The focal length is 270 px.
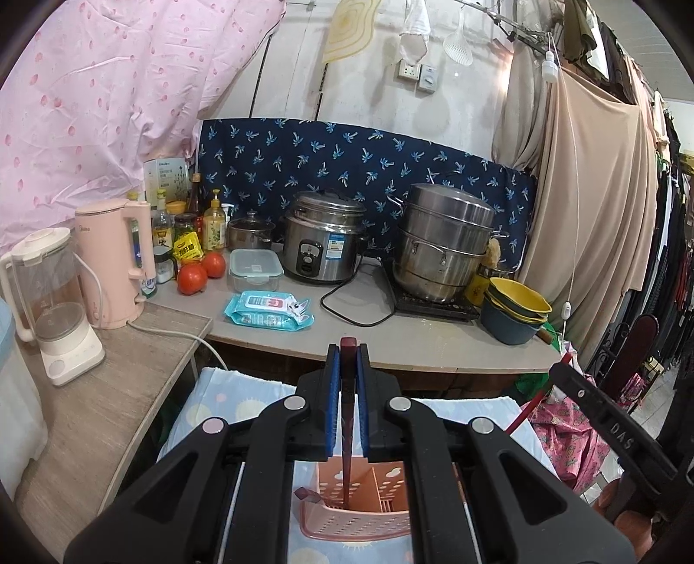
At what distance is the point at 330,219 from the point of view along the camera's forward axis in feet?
2.412

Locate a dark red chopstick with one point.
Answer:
(348, 416)

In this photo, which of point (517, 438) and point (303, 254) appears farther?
point (303, 254)

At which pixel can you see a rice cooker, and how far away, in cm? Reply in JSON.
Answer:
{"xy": [323, 239], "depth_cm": 73.8}

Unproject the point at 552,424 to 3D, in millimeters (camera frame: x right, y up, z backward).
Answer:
(738, -516, -643)

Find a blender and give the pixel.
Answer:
(52,303)

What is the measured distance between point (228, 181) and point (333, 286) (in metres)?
0.621

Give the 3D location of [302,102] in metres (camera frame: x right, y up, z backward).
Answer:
(-0.185, 0.732, -0.901)

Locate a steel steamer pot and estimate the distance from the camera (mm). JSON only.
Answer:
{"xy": [444, 242], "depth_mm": 671}

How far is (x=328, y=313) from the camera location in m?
0.680

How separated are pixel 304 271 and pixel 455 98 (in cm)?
98.4

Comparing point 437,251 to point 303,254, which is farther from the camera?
point 303,254

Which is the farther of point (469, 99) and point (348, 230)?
point (469, 99)

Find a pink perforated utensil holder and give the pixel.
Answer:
(369, 526)

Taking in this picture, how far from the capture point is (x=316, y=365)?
1.829 feet

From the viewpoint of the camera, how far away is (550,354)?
670 mm

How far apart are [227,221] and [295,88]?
0.616 m

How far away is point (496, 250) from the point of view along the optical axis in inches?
32.30

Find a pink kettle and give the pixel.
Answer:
(115, 260)

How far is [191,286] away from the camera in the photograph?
23.40 inches

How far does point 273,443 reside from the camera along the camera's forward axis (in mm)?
60

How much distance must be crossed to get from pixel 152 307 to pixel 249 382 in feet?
0.959

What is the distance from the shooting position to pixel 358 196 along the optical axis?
3.195 ft
